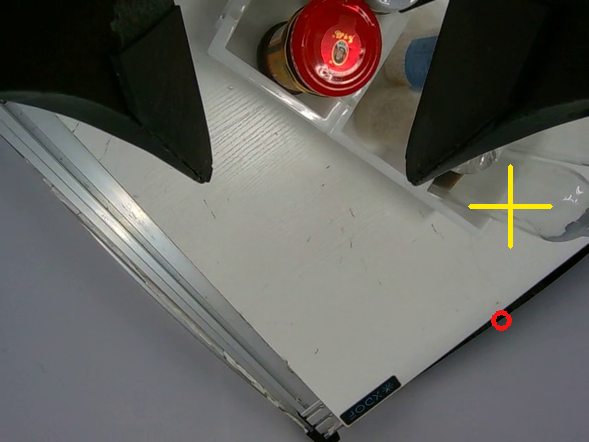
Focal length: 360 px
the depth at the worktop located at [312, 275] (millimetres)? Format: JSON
{"answer_mm": 463}
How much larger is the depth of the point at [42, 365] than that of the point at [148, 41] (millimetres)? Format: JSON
{"answer_mm": 155}
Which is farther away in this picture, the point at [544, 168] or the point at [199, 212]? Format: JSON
{"answer": "point at [199, 212]"}
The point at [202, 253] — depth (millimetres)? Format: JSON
{"answer_mm": 408}
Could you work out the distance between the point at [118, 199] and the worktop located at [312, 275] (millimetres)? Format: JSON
{"answer_mm": 244}
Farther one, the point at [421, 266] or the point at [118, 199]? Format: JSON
{"answer": "point at [421, 266]"}
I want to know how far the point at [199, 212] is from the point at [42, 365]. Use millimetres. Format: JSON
{"answer_mm": 195}
